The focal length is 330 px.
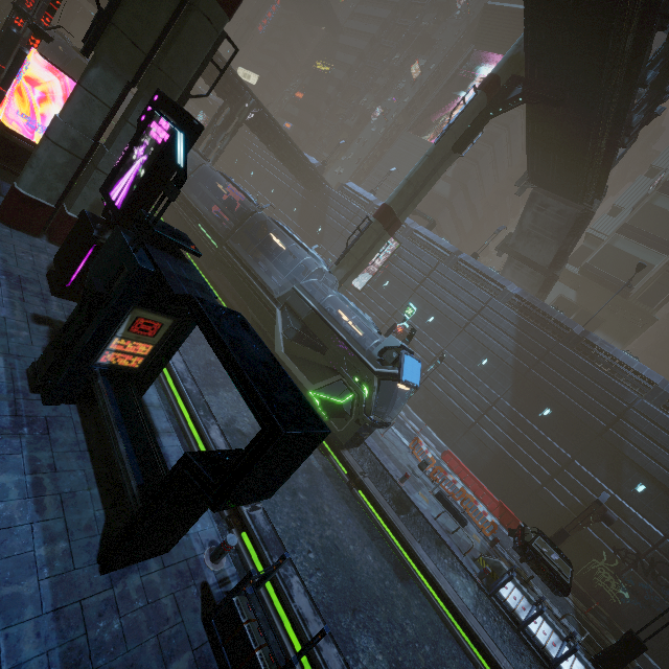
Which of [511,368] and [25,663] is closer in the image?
[25,663]

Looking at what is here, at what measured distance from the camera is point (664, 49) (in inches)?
634

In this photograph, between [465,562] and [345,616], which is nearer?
[345,616]

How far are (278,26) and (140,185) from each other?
97.3 m

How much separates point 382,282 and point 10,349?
101 ft

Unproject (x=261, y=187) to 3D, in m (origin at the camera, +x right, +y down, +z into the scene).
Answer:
(-10.47, -21.17, 48.22)

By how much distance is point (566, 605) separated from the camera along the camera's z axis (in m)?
17.1

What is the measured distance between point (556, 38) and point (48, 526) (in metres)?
24.8

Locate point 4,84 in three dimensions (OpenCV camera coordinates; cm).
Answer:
(-1405, -1067, 1425)

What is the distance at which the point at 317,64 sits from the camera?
63.2 metres

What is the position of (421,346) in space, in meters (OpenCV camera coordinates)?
(8.05, 1.11, 30.86)

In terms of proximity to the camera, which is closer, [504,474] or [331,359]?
[331,359]

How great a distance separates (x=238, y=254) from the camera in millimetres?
20547

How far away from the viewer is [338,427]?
1438 centimetres

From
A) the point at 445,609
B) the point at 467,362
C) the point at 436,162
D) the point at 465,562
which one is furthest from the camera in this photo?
the point at 467,362

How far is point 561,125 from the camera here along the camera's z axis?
64.9 ft

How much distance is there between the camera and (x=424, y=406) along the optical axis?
29.7 m

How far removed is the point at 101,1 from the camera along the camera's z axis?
4141cm

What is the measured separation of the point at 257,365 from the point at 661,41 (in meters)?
126

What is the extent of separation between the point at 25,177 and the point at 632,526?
114ft

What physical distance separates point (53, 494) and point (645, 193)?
196 feet

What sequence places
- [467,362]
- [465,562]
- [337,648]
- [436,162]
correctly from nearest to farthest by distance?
[337,648]
[465,562]
[436,162]
[467,362]

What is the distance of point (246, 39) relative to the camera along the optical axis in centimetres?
6925
